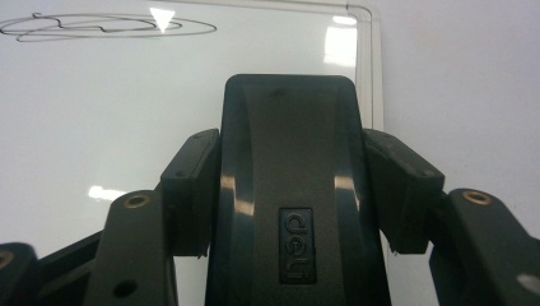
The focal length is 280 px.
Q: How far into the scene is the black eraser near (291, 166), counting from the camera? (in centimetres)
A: 8.6 cm
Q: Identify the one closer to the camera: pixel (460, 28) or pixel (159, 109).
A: pixel (159, 109)
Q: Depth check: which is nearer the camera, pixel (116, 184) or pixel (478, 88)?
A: pixel (116, 184)
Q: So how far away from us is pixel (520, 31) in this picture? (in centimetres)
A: 22.3 cm
